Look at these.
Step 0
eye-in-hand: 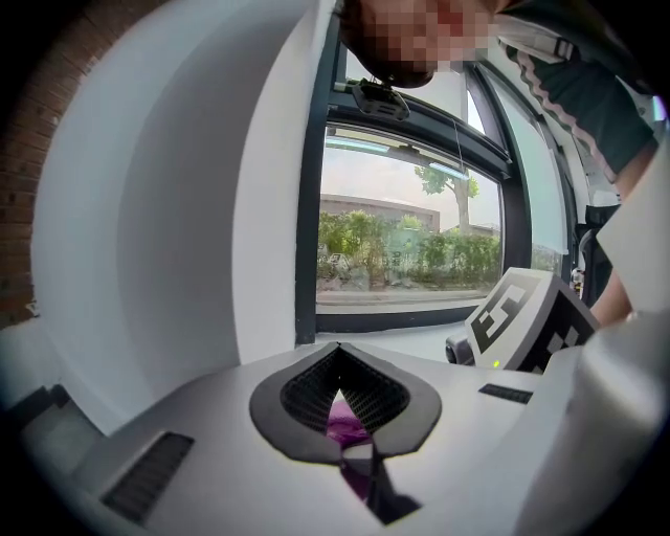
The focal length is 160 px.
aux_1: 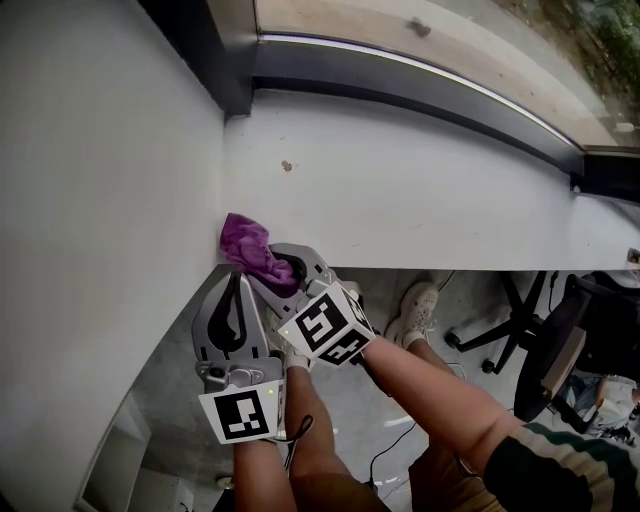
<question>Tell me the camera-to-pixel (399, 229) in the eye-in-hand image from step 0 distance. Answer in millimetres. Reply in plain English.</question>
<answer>Roughly 480 mm.</answer>
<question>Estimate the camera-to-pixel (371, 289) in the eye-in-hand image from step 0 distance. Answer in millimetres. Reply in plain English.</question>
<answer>Depth: 487 mm.</answer>
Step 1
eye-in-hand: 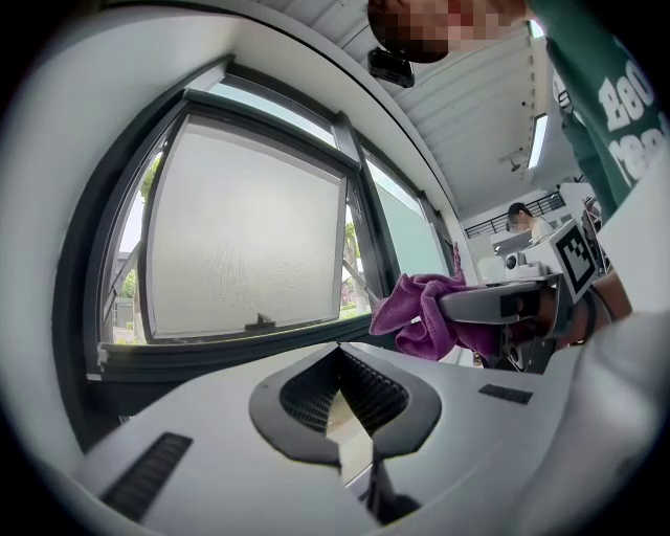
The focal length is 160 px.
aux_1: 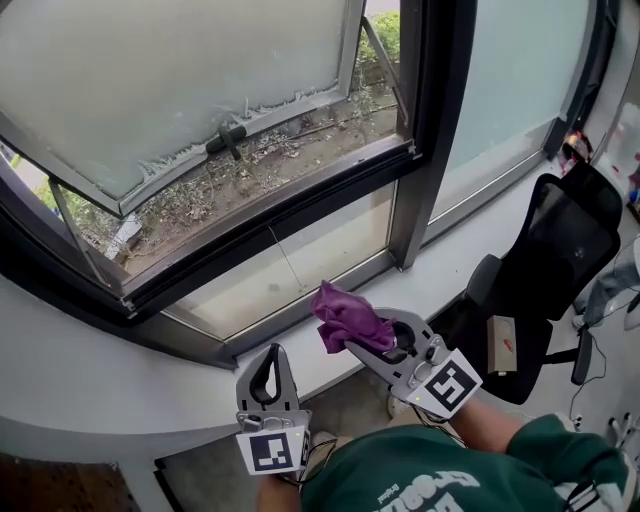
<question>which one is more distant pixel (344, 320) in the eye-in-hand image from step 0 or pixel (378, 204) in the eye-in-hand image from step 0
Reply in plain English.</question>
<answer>Pixel (378, 204) in the eye-in-hand image from step 0 lies farther out.</answer>
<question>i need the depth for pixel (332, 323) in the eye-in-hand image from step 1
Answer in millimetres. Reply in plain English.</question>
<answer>I'd estimate 407 mm.</answer>
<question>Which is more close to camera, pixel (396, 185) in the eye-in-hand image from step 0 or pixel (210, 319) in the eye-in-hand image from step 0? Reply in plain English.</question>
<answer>Closer: pixel (210, 319) in the eye-in-hand image from step 0</answer>
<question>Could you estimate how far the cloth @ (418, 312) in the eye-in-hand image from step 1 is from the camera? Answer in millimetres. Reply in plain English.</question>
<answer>Somewhere near 150 mm.</answer>
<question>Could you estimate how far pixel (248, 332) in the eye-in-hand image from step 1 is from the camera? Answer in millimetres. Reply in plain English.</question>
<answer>It's roughly 498 mm from the lens.</answer>
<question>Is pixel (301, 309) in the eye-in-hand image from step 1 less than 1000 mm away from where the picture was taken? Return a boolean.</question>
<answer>true</answer>
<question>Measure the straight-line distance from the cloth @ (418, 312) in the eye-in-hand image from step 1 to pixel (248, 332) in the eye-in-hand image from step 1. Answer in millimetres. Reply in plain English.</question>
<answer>It's about 559 mm.</answer>
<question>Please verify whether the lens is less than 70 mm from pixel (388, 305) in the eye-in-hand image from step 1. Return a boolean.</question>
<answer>false</answer>
